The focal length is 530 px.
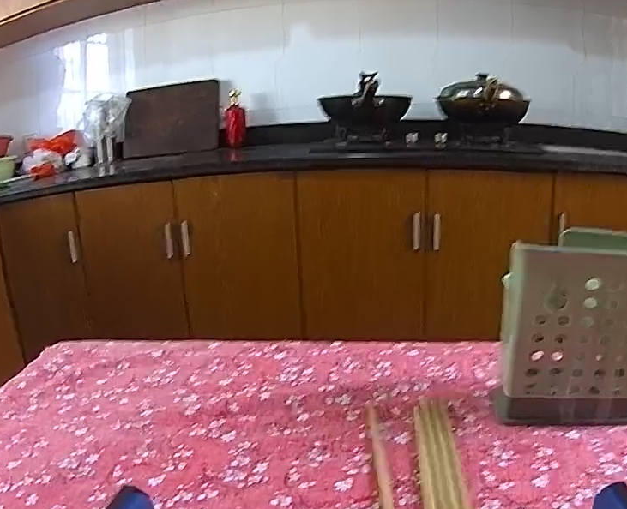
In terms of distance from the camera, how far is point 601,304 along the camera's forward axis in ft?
1.103

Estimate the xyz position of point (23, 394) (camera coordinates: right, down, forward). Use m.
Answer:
(-0.292, 0.124, 0.455)

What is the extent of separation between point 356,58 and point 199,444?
1880mm

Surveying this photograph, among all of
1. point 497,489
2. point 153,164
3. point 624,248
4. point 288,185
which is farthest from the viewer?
point 153,164

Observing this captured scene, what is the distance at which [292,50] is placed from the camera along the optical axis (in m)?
2.021

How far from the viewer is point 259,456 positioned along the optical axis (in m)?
0.353

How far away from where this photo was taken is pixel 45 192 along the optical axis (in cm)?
169.0

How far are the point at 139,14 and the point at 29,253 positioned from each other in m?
1.119

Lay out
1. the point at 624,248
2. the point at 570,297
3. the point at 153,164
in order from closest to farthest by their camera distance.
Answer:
the point at 570,297 → the point at 624,248 → the point at 153,164

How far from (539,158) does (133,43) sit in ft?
5.667

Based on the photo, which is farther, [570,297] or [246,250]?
[246,250]

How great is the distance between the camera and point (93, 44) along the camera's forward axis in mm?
2137

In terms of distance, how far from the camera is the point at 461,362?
1.573 feet

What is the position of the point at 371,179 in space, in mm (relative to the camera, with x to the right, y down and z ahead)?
(166, -221, 1528)

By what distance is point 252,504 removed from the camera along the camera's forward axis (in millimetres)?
302

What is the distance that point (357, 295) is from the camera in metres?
1.617

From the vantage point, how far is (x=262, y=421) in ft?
1.319

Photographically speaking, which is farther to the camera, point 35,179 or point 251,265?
point 35,179

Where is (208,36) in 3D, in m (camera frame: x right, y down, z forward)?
(-0.450, -0.924, 2.059)

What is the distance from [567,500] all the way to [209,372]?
0.339m

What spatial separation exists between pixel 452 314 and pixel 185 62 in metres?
1.491

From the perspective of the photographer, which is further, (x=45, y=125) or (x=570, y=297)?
(x=45, y=125)

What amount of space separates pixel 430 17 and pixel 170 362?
1.847m
